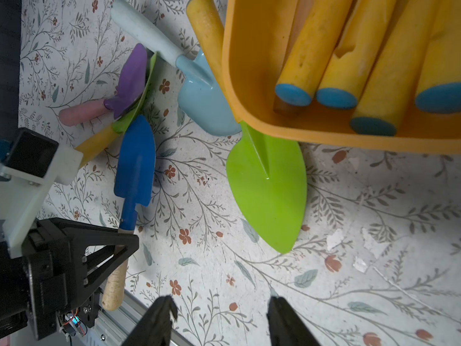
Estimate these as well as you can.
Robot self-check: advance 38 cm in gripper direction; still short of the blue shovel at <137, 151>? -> No.
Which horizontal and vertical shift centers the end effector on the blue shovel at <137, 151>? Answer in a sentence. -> The in-plane displacement between the gripper axis and the blue shovel at <137, 151> amounts to 10.4 cm left and 0.8 cm up.
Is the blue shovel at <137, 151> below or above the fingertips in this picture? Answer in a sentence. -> The blue shovel at <137, 151> appears above the fingertips in the picture.
